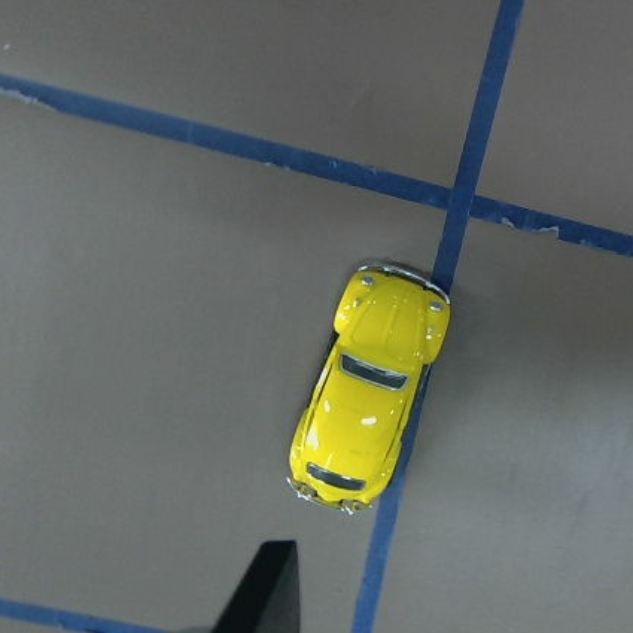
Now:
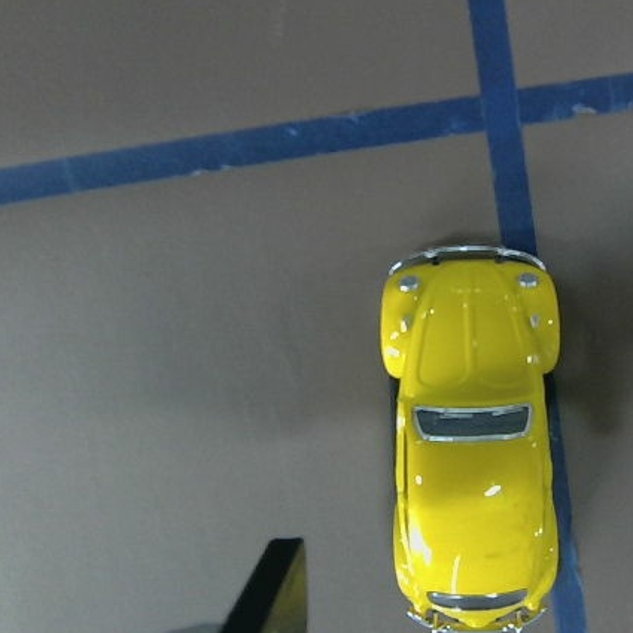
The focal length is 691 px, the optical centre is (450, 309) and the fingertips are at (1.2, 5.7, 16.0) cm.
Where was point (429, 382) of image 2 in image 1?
[357, 341]
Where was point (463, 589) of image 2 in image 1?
[331, 467]
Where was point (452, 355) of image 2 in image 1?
[375, 332]
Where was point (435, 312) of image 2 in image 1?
[376, 303]
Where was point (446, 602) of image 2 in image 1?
[316, 473]
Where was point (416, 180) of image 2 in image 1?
[395, 223]
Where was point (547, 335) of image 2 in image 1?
[433, 343]
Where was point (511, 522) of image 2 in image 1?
[373, 437]
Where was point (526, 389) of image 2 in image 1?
[410, 367]
